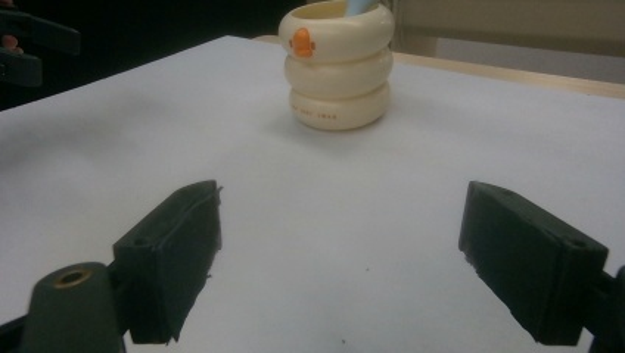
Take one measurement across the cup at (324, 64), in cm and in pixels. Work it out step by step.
Real span: about 9.6 cm
Endpoints: (285, 64), (391, 64)
Span in pixels = 391 - 285 = 106 px
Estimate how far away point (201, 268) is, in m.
0.079
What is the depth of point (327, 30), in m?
0.250
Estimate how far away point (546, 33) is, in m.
1.302
